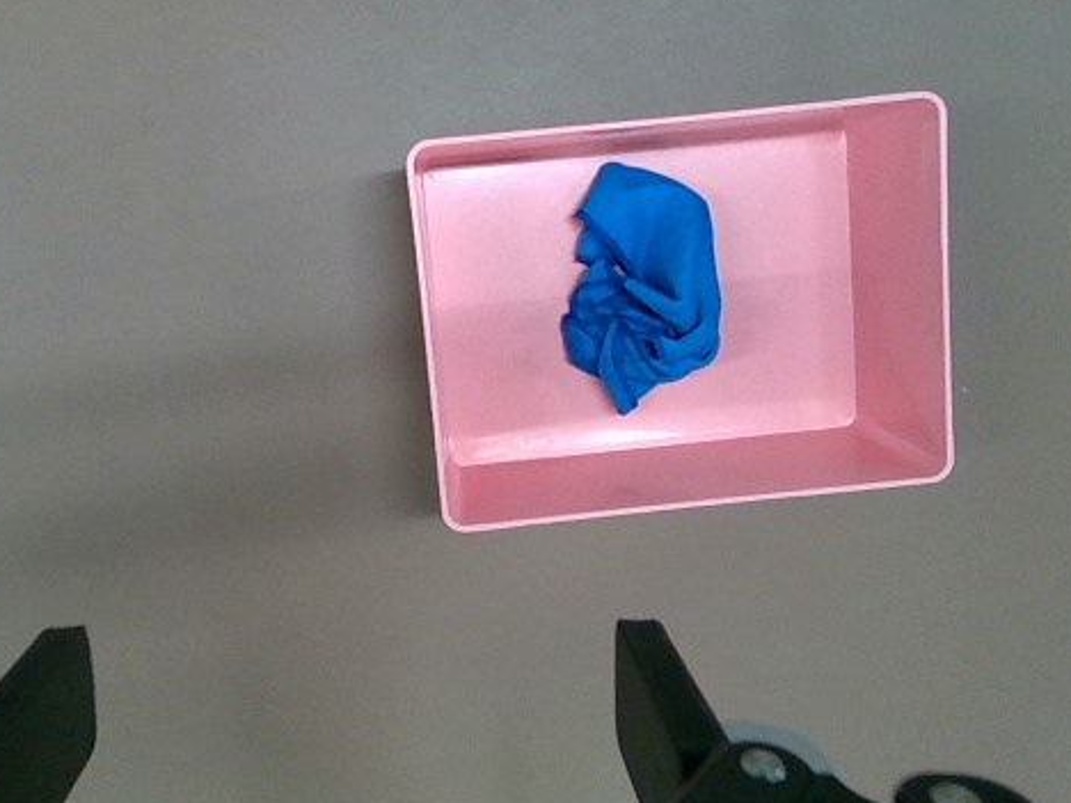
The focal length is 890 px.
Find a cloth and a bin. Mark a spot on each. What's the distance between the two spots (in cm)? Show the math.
Cloth: at (646, 289), depth ≈ 58.5 cm
Bin: at (454, 337), depth ≈ 63.2 cm
Difference across the image ≈ 12.9 cm
Depth difference = 63.2 - 58.5 = 4.7 cm
Distance = √(difference across the image² + depth difference²) = √(12.9² + 4.7²) = 13.7 cm
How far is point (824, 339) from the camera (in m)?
0.634
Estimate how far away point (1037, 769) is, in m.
0.683
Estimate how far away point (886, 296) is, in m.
0.589
